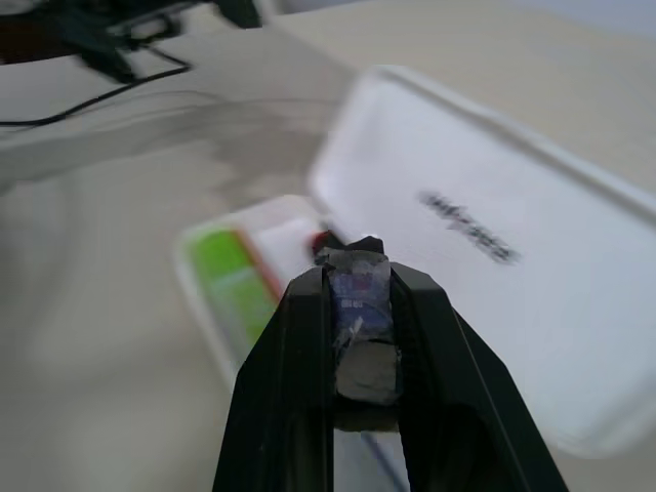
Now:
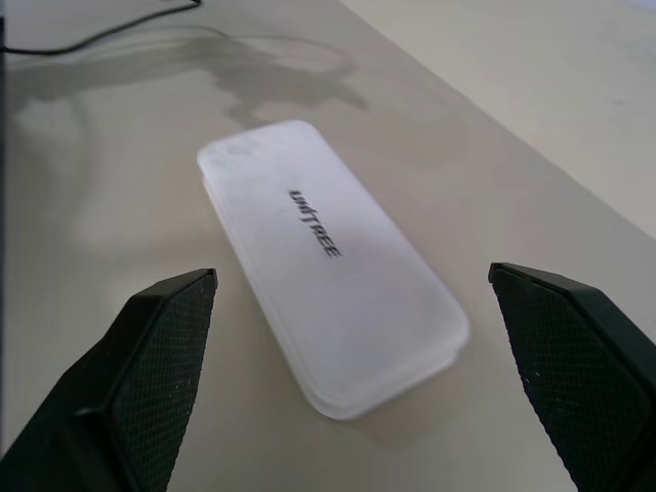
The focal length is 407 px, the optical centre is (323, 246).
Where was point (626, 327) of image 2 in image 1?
on the gripper
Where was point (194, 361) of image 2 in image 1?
on the gripper
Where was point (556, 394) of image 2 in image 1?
on the gripper
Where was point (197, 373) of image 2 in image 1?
on the gripper
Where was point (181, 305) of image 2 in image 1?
on the gripper
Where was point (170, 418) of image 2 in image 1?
on the gripper
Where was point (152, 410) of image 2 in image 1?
on the gripper
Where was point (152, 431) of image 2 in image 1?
on the gripper
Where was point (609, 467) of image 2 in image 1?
on the gripper
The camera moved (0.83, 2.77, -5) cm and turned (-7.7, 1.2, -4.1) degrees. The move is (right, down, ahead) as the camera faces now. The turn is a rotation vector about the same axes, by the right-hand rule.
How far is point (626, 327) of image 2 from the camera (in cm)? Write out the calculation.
In image 1: it moves with the camera, so can't triangulate
Depth by eye ≈ 6.5 cm
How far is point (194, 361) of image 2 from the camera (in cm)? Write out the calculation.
In image 1: it moves with the camera, so can't triangulate
Depth by eye ≈ 8.5 cm
